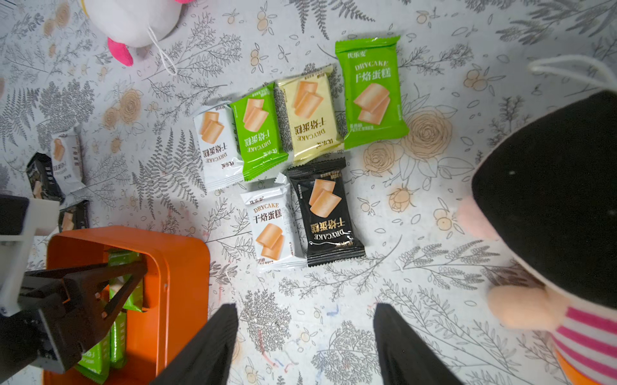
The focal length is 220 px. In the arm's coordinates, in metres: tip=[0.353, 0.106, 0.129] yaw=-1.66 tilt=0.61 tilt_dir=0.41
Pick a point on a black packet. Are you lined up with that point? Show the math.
Black packet: at (335, 243)
Spot straight below the gripper: (342, 260)
Error right in the image: about -0.006 m
Error up in the image: about 0.014 m
Image right, in the arm's axes = (cos(yaw), sin(yaw)) = (cos(-1.66), sin(-1.66)) = (-0.089, -0.996)
Image up, in the arm's axes = (-sin(yaw), cos(yaw)) = (0.996, -0.089)
Move = error right * image right + error up * image up = -0.006 * (-0.089, -0.996) + 0.014 * (0.996, -0.089) = (0.014, 0.005) m
Target = tip + move = (0.353, 0.106) + (0.014, 0.005) = (0.367, 0.111) m
Length of the move = sqrt(0.014^2 + 0.005^2) = 0.015 m
Lined up (within 0.02 m)? 0.015 < 0.02, so yes
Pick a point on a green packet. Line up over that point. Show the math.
Green packet: at (367, 56)
Spot straight below the gripper: (342, 260)
Error right in the image: about 0.023 m
Error up in the image: about 0.163 m
Image right, in the arm's axes = (cos(yaw), sin(yaw)) = (cos(-1.66), sin(-1.66)) = (-0.089, -0.996)
Image up, in the arm's axes = (-sin(yaw), cos(yaw)) = (0.996, -0.089)
Move = error right * image right + error up * image up = 0.023 * (-0.089, -0.996) + 0.163 * (0.996, -0.089) = (0.160, -0.037) m
Target = tip + move = (0.353, 0.106) + (0.160, -0.037) = (0.513, 0.069) m
Length of the move = sqrt(0.160^2 + (-0.037)^2) = 0.164 m
Lined up before the move (within 0.02 m)? 0.164 >= 0.02, so no
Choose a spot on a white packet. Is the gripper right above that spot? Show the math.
White packet: at (213, 118)
Spot straight below the gripper: (342, 260)
Error right in the image: about -0.135 m
Error up in the image: about 0.131 m
Image right, in the arm's axes = (cos(yaw), sin(yaw)) = (cos(-1.66), sin(-1.66)) = (-0.089, -0.996)
Image up, in the arm's axes = (-sin(yaw), cos(yaw)) = (0.996, -0.089)
Move = error right * image right + error up * image up = -0.135 * (-0.089, -0.996) + 0.131 * (0.996, -0.089) = (0.142, 0.123) m
Target = tip + move = (0.353, 0.106) + (0.142, 0.123) = (0.495, 0.229) m
Length of the move = sqrt(0.142^2 + 0.123^2) = 0.188 m
Lined up (within 0.02 m)? 0.188 >= 0.02, so no
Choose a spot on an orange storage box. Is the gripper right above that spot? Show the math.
Orange storage box: at (161, 329)
Spot straight below the gripper: (342, 260)
Error right in the image: about -0.159 m
Error up in the image: about -0.062 m
Image right, in the arm's axes = (cos(yaw), sin(yaw)) = (cos(-1.66), sin(-1.66)) = (-0.089, -0.996)
Image up, in the arm's axes = (-sin(yaw), cos(yaw)) = (0.996, -0.089)
Move = error right * image right + error up * image up = -0.159 * (-0.089, -0.996) + (-0.062) * (0.996, -0.089) = (-0.048, 0.164) m
Target = tip + move = (0.353, 0.106) + (-0.048, 0.164) = (0.305, 0.270) m
Length of the move = sqrt((-0.048)^2 + 0.164^2) = 0.171 m
Lined up (within 0.02 m)? 0.171 >= 0.02, so no
